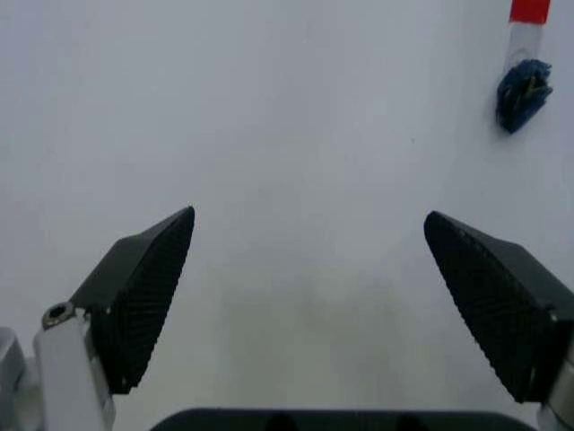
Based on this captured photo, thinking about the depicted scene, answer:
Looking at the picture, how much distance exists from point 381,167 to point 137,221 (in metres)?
0.357

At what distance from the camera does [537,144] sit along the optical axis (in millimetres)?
411

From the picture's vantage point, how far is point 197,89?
388 mm

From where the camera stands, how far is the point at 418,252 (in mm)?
438

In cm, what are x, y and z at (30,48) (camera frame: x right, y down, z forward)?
(-33.1, -16.6, 37.4)

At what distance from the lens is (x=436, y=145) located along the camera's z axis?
40.9 centimetres

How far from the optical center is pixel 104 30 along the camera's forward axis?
1.221ft

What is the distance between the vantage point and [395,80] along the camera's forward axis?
1.284 feet

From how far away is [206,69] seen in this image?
38.4 centimetres

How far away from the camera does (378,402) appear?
0.487 meters

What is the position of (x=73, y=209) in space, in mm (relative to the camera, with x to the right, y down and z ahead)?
(-306, -9, 415)

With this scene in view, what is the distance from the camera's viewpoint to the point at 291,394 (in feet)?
1.576

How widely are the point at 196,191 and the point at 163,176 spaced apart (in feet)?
0.160

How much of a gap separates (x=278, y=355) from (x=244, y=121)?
27.6cm

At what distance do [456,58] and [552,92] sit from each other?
0.467 ft

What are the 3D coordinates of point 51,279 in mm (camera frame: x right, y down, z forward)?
(-353, 70, 435)

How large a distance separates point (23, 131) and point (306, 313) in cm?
44.4

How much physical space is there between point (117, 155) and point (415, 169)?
42.1cm
